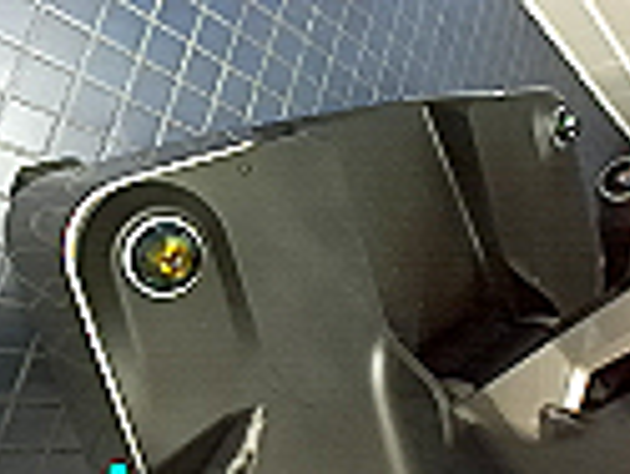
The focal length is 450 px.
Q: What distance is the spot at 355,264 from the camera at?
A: 38.6 cm
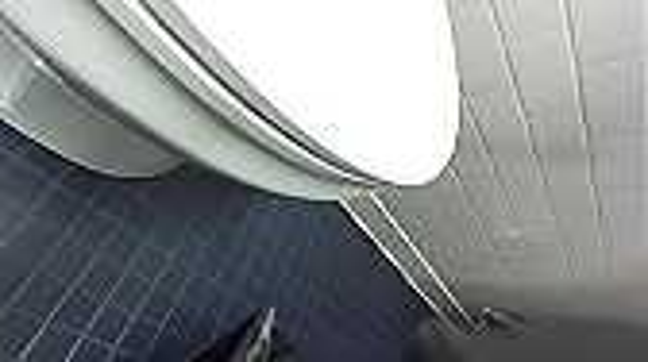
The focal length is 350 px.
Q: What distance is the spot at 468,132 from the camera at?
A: 64.4 cm
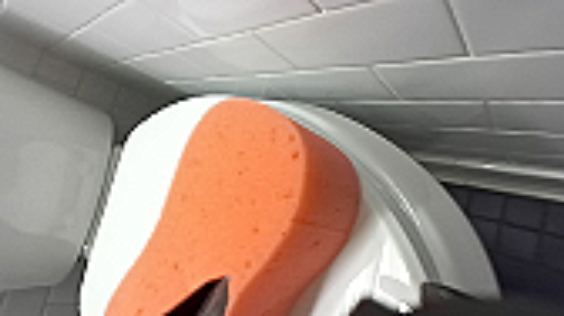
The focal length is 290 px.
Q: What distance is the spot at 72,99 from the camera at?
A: 53.3 cm
